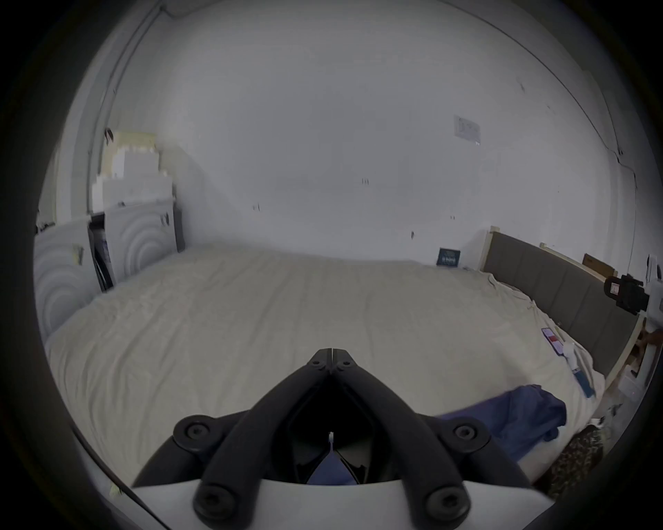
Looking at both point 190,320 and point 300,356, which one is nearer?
point 300,356

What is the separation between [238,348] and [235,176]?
106.1 centimetres

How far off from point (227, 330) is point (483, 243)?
1.569 m

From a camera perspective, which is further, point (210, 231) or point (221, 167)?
point (210, 231)

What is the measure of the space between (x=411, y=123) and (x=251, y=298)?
1255mm

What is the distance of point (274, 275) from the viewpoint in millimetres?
812

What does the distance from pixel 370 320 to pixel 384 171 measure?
0.867 meters

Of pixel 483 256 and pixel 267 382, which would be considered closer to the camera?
pixel 267 382

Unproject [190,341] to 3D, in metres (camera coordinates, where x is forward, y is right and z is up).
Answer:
(0.385, -0.355, -0.192)

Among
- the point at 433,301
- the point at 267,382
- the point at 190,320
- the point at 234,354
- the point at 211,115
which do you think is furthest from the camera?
the point at 211,115

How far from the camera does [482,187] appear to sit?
1.008 m

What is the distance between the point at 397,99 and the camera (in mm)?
854

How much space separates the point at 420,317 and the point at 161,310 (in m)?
0.852

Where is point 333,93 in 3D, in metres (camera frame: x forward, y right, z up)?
(0.862, 0.010, 1.016)

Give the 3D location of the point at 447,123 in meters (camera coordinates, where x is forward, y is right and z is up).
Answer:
(0.880, 0.734, 0.904)

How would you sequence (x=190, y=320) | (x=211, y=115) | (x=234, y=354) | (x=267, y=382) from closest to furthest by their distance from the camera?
(x=267, y=382) < (x=234, y=354) < (x=190, y=320) < (x=211, y=115)

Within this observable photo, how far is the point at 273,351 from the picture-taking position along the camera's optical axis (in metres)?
0.419

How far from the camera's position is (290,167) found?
1031 millimetres

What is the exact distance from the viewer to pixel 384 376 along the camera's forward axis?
1.246ft

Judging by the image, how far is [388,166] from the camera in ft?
3.318

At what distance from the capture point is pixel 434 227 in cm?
112.5

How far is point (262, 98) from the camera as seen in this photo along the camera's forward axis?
870 mm

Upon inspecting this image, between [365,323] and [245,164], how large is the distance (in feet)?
3.655
